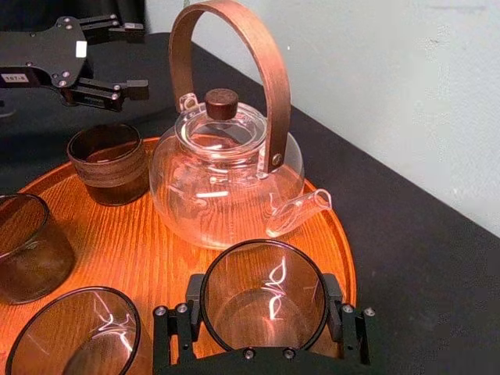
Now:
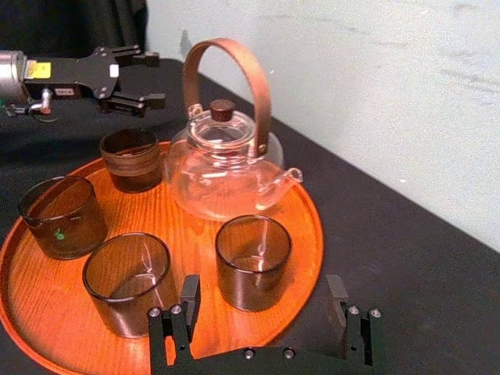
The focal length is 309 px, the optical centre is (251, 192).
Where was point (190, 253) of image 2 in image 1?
[179, 296]
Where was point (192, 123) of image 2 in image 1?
[185, 118]
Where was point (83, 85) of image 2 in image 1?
[39, 69]
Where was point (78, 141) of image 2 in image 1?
[56, 135]
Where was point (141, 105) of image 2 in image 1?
[115, 96]
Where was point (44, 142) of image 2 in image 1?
[16, 136]
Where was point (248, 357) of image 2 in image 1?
on the gripper
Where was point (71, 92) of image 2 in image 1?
[24, 78]
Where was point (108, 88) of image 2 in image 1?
[72, 73]
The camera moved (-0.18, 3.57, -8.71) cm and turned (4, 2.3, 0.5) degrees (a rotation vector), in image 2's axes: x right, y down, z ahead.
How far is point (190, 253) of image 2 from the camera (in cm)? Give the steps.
Match in image 1: (179, 296)
Lens distortion: small
Without the rotation = (179, 296) rotated by (-4, -2.3, -0.5) degrees = (165, 323)
Disparity in y = 323 − 253 = 70 px
Pixels from centre = 323 − 192 = 131 px
Depth = (focal length × move down − pixels from centre × move ahead) ÷ disparity = (309 × 3.57 − 131 × (-8.71)) ÷ 70 = (1103.13 − (-1141.01)) ÷ 70 = 2244.14 ÷ 70 = 32.1 cm
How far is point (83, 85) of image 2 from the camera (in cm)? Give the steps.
Match in image 1: (39, 69)
Lens distortion: small
Without the rotation = (39, 69) rotated by (-4, -2.3, -0.5) degrees = (25, 92)
Disparity in x = 25 − 83 = -58 px
Pixels from centre = 25 − 251 = -226 px
Depth = (focal length × move right − pixels from centre × move ahead) ÷ disparity = (309 × (-0.18) − (-226) × (-8.71)) ÷ (-58) = (-55.62 − 1968.46) ÷ (-58) = -2024.08 ÷ (-58) = 34.9 cm
